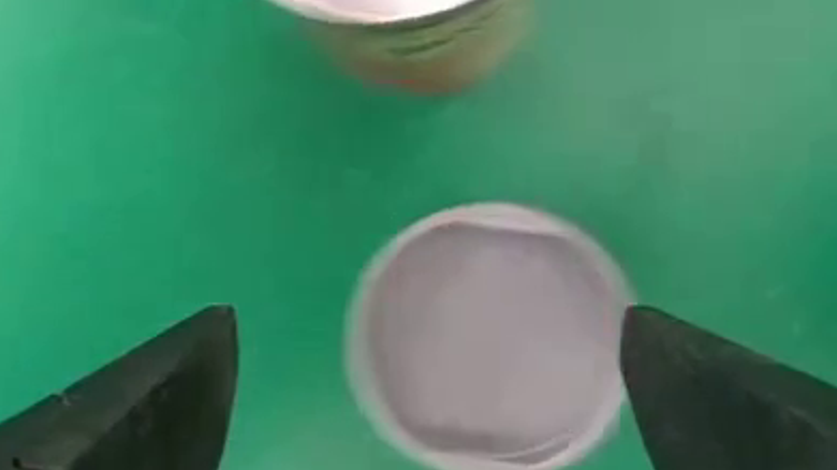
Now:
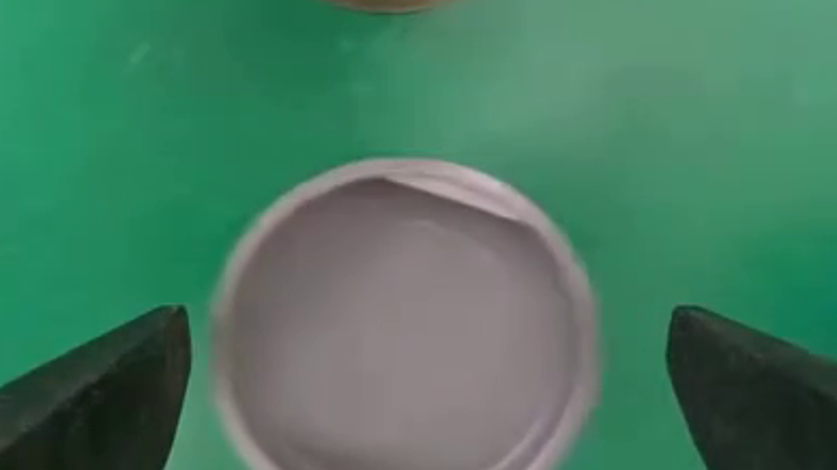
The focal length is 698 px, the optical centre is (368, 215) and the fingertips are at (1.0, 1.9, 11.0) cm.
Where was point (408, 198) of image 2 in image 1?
[476, 233]
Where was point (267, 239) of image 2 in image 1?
[381, 279]
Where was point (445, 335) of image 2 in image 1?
[519, 326]
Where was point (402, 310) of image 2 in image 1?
[484, 312]
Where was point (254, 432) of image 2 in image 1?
[403, 422]
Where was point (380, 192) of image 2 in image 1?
[455, 231]
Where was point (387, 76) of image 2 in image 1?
[447, 143]
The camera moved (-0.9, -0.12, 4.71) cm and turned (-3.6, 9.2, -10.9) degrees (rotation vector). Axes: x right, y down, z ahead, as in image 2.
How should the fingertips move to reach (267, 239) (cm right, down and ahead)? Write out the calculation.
In image 1: (381, 279)
Lens distortion: small
Corrected for the turn = (381, 279) rotated by (3.6, -9.2, 10.9) degrees = (261, 226)
Disparity in y = 226 - 239 = -13 px
Pixels from centre = 226 - 215 = 11 px
Depth = (focal length * move down - pixels from centre * move ahead) / disparity = (698 * (-0.12) - 11 * 4.71) / (-13) = (-83.76 - 51.81) / (-13) = -135.57 / (-13) = 10.4 cm
Right of the camera = (x - centre x) * depth / focal length = (267 - 368) * 10.4 / 698 = -1.5 cm
Down from the camera = (y - centre y) * depth / focal length = (239 - 215) * 10.4 / 698 = 0.4 cm
From the fingertips = (right, down, depth) - fingertips = (-1.5, 0.4, 10.4) - (1.0, 1.9, 11.0) = (-2.5, -1.5, -0.6) cm
Between the fingers? maybe
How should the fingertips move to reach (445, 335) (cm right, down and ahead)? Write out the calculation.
In image 1: (519, 326)
Lens distortion: small
Corrected for the turn = (519, 326) rotated by (3.6, -9.2, 10.9) degrees = (386, 295)
Disparity in x = 386 - 445 = -59 px
Pixels from centre = 386 - 368 = 18 px
Depth = (focal length * move right - pixels from centre * move ahead) / disparity = (698 * (-0.9) - 18 * 4.71) / (-59) = (-628.2 - 84.78) / (-59) = -712.98 / (-59) = 12.1 cm
Right of the camera = (x - centre x) * depth / focal length = (445 - 368) * 12.1 / 698 = 1.3 cm
Down from the camera = (y - centre y) * depth / focal length = (335 - 215) * 12.1 / 698 = 2.1 cm
From the fingertips = (right, down, depth) - fingertips = (1.3, 2.1, 12.1) - (1.0, 1.9, 11.0) = (0.3, 0.2, 1.1) cm
Between the fingers? maybe
